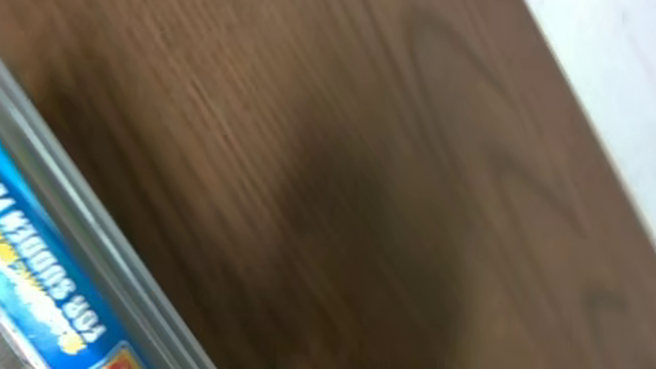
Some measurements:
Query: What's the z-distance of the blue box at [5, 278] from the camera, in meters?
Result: Around 0.120 m
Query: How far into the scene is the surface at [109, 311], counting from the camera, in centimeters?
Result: Around 13.1 cm
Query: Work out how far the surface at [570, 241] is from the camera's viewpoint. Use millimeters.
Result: Around 403 mm
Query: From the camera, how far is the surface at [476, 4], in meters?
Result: Around 0.381 m
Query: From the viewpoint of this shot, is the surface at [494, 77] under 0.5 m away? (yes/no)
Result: Yes
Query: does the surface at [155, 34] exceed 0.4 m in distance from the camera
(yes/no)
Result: No
